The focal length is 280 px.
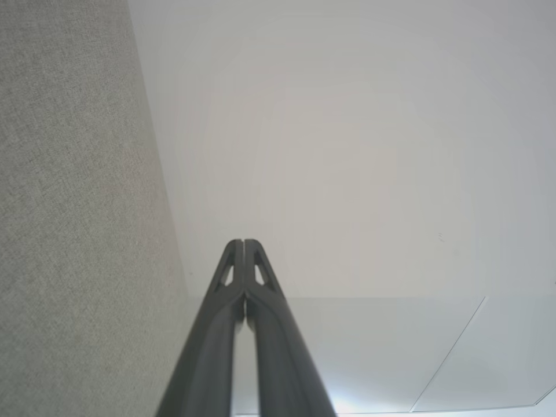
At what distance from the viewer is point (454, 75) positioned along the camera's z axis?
44.2 centimetres

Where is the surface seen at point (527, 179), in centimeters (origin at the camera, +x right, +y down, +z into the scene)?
(42.6, -5.0, 51.4)

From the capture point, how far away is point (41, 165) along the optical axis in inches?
6.32

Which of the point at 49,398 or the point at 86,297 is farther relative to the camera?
the point at 86,297

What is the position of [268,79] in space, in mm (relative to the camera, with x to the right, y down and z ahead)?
(-15, -200, 445)

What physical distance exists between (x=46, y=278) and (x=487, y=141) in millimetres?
598

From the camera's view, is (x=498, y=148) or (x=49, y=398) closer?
(x=49, y=398)

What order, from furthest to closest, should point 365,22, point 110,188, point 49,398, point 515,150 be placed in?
point 515,150
point 365,22
point 110,188
point 49,398

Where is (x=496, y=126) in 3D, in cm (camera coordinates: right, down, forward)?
(34.4, -12.9, 47.5)

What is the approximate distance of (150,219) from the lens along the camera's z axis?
0.358m

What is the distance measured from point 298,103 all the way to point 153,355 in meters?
0.420

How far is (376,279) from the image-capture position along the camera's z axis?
62.8 centimetres

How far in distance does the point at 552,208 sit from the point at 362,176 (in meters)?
0.352

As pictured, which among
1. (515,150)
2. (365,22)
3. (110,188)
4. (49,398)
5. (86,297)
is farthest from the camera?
(515,150)

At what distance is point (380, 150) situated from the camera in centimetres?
48.3

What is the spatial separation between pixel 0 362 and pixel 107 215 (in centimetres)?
13.5

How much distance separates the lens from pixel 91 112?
22.2 cm

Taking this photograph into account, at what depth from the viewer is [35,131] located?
15.7 centimetres

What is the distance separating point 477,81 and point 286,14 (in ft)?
0.987

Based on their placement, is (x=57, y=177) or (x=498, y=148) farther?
(x=498, y=148)

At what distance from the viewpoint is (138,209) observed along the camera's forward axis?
0.316 metres

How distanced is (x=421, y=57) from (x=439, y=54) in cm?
2.6

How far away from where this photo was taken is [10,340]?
0.134 metres
